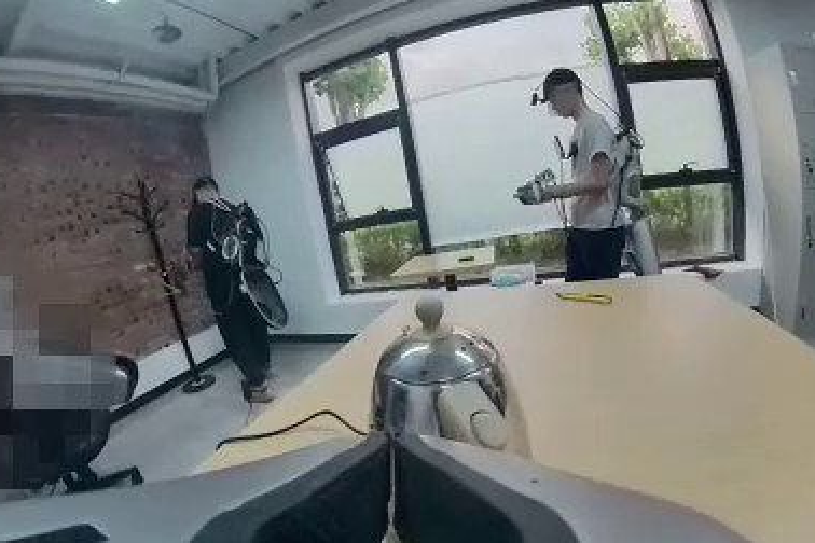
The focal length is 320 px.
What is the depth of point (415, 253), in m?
2.84
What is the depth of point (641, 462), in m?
0.29
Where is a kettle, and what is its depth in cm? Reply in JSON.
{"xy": [440, 382], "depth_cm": 21.7}
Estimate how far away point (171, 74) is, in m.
2.44
